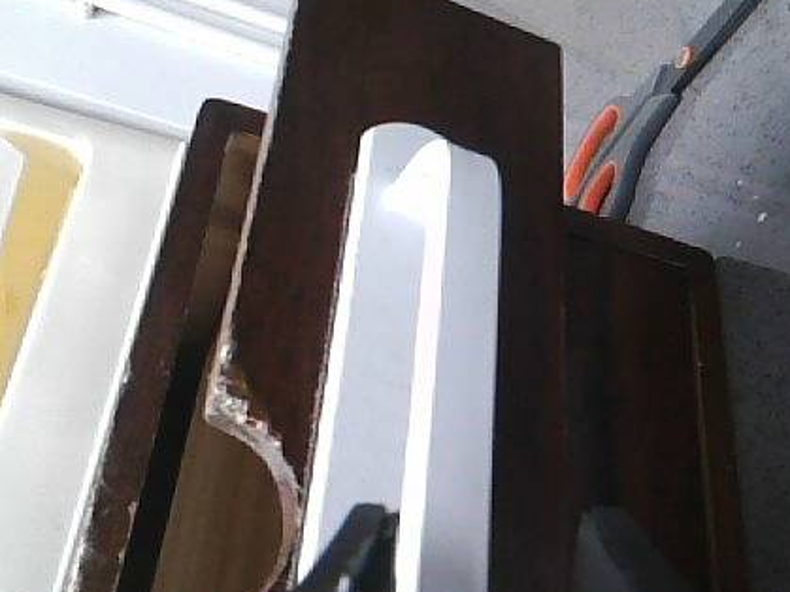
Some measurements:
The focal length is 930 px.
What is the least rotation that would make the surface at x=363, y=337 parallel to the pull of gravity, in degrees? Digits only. 2
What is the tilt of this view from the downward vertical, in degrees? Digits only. 76
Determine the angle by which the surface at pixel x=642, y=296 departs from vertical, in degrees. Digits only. 2
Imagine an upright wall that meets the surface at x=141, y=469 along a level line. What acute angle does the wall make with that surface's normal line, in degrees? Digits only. 81
